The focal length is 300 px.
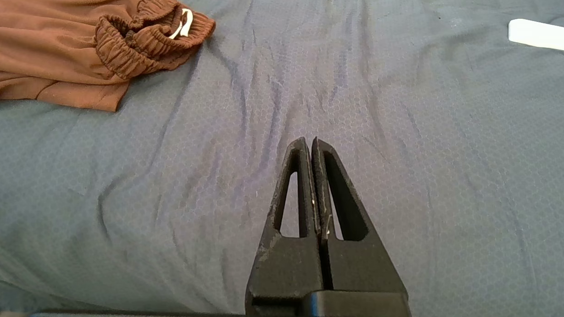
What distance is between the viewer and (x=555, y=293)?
24.8cm

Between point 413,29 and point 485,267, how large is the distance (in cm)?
29.6

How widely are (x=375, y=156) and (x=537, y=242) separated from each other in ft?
0.512

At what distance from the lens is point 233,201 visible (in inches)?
10.28

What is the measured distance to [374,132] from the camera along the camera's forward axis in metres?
0.285

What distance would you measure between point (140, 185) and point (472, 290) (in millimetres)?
309

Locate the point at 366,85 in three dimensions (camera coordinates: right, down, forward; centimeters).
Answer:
(9.3, -8.1, 32.5)

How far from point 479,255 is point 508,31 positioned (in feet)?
1.006

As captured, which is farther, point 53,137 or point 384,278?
point 53,137

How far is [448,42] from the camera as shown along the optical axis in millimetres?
367

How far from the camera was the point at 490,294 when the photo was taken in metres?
0.252

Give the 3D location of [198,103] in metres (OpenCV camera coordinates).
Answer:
(-0.090, -0.059, 0.319)

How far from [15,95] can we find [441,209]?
0.448 m

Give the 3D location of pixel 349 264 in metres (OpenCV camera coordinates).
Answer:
(0.017, 0.027, 0.075)

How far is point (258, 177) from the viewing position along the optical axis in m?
0.264

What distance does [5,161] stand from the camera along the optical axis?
29.2 centimetres

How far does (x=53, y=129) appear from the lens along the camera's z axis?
309 mm

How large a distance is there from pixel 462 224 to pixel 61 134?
1.296 feet

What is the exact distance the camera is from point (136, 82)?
344mm

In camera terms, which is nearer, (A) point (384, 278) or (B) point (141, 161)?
(A) point (384, 278)
